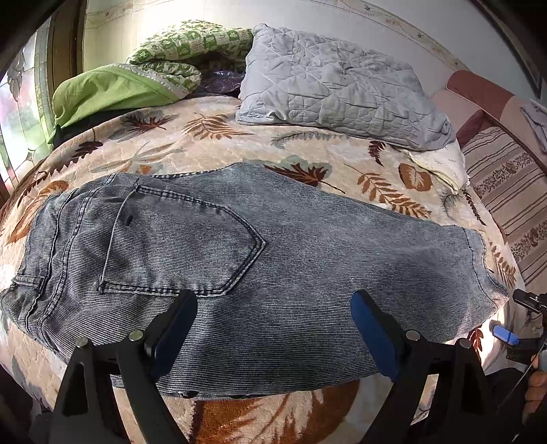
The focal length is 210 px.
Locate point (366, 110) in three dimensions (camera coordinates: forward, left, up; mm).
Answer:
(409, -229, 303)

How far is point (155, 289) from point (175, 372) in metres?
0.06

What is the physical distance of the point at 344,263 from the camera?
0.18 metres

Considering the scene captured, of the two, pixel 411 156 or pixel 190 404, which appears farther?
pixel 411 156

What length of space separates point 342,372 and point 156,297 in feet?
0.45

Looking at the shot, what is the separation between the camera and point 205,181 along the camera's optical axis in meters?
0.22

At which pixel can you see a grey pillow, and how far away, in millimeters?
(335, 88), 390 millimeters

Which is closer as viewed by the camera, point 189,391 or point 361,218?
point 189,391

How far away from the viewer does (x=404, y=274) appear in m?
0.18

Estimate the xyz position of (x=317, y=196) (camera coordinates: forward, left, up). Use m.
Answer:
(0.238, -0.052, 0.044)

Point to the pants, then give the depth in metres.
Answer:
(239,260), 0.167 metres

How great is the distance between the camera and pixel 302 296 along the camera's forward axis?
15.2 cm

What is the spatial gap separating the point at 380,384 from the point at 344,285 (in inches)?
3.80

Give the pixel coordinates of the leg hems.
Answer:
(478,263)

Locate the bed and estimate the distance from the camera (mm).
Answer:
[212,142], 338 mm

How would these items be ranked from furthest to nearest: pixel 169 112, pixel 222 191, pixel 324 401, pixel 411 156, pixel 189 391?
pixel 411 156 > pixel 169 112 > pixel 222 191 > pixel 324 401 > pixel 189 391

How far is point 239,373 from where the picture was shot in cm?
10.2

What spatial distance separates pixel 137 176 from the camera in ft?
0.61

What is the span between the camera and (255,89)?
396mm

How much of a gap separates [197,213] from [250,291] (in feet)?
0.28

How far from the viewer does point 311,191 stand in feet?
0.78
